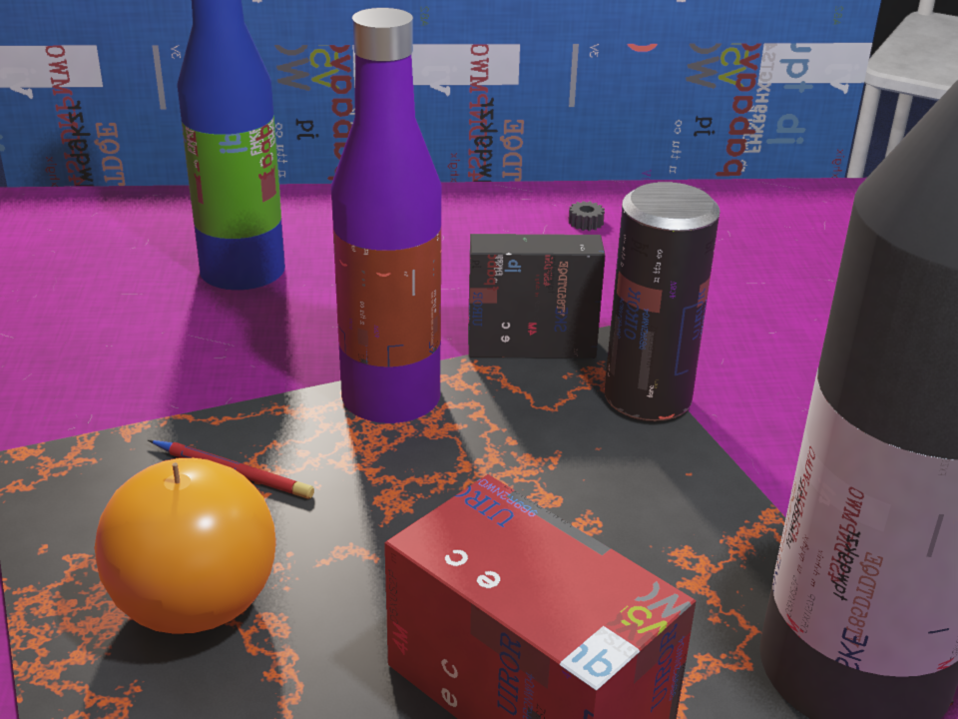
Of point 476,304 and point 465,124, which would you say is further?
point 465,124

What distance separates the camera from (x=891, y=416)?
1.476ft

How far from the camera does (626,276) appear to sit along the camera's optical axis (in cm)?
67.9

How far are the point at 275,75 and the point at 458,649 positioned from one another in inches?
26.45

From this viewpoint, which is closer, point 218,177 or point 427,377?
point 427,377

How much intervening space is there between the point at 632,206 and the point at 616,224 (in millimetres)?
278

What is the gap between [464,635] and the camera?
50.6cm

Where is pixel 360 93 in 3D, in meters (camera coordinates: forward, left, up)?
(0.626, 0.060, 0.136)

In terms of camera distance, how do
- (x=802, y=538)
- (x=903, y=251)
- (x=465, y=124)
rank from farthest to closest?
(x=465, y=124) > (x=802, y=538) > (x=903, y=251)

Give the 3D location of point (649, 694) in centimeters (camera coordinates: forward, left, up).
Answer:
(50.0, -6.9, -13.7)

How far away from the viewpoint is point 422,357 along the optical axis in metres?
0.701

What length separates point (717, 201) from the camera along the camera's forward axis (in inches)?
38.41

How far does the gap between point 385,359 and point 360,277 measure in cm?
5.3

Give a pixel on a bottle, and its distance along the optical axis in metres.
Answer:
(387, 235), 0.649 metres

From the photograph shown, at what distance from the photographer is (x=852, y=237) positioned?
1.468 feet

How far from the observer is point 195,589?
53.7 centimetres

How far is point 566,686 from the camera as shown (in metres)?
0.470

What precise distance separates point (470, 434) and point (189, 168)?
0.890 ft

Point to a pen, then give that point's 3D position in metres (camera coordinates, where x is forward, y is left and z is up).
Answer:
(243, 468), at (0.669, 0.128, -0.060)
